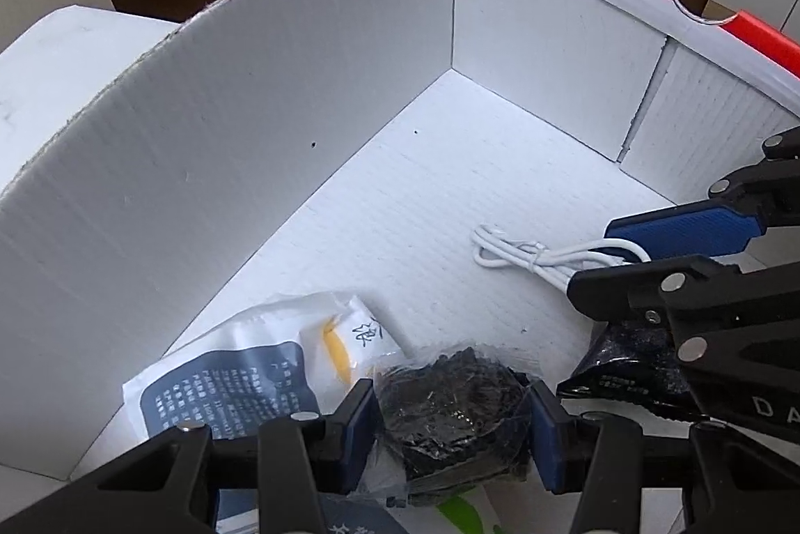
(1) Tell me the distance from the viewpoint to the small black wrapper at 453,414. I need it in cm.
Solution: approximately 13.3 centimetres
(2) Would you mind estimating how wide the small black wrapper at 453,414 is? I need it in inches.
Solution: approximately 1.5 inches
